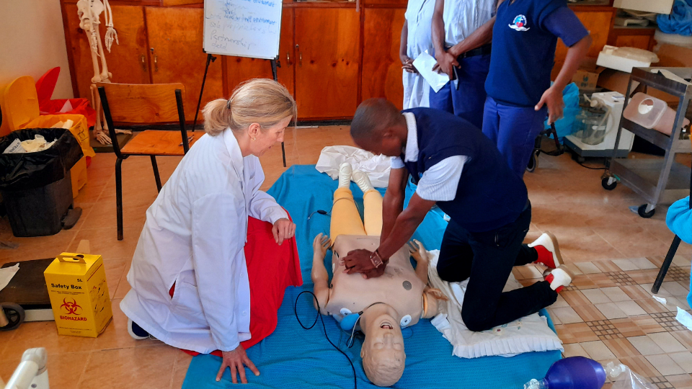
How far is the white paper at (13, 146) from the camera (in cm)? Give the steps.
Edge pixels: (3, 152), (26, 151)
True span: about 11.5 cm
Apparent span = sqrt((26 - 3)^2 + (152 - 151)^2) = 23 px
Focal length: about 500 px
Distance = focal length * true span / apparent span = 500 * 11.5 / 23 = 250.0 cm
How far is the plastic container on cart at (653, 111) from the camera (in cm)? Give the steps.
Edge pixels: (627, 104), (674, 121)
True span: about 29.4 cm
Apparent span = sqrt((674 - 627)^2 + (121 - 104)^2) = 50 px
Distance = focal length * true span / apparent span = 500 * 29.4 / 50 = 294.0 cm
